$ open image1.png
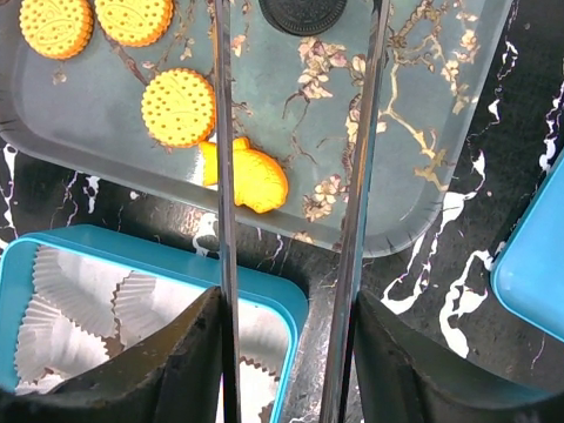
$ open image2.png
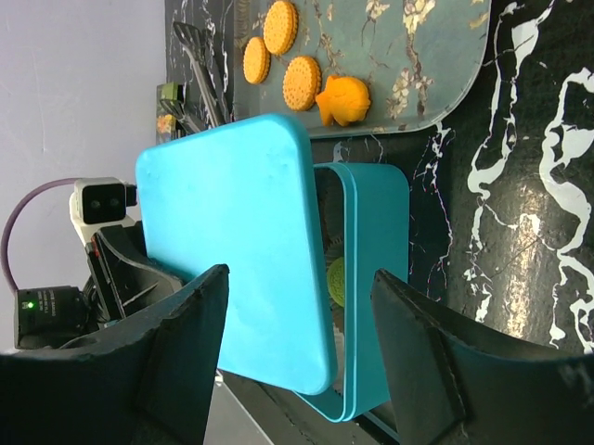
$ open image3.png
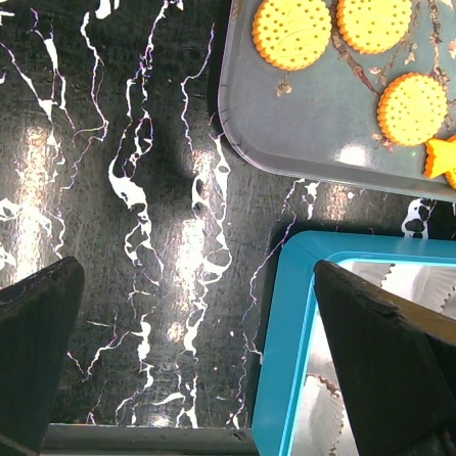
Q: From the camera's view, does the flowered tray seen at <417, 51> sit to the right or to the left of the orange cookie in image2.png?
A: right
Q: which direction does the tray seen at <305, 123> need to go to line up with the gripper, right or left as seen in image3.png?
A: left
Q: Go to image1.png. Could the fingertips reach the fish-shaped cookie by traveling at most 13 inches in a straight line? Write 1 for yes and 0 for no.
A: 1
